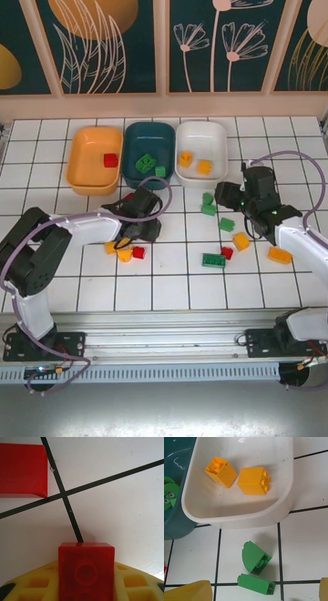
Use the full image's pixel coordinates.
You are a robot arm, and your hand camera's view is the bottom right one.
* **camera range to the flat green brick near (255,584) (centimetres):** 20.1
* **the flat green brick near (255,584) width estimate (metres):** 0.016
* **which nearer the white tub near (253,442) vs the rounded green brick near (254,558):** rounded green brick
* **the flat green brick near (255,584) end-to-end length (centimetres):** 4.9
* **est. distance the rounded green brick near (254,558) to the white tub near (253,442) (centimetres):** 23.5
